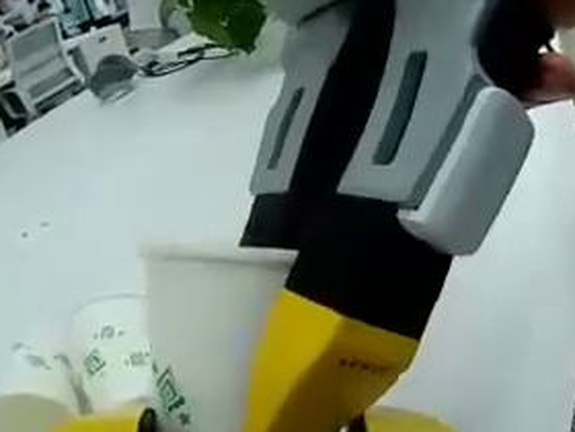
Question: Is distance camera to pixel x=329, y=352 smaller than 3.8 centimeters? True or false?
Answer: false

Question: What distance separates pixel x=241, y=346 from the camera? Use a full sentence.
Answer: The depth of pixel x=241, y=346 is 9.8 centimeters.

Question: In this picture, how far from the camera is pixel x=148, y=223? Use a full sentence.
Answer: From the lens, pixel x=148, y=223 is about 47.3 centimeters away.

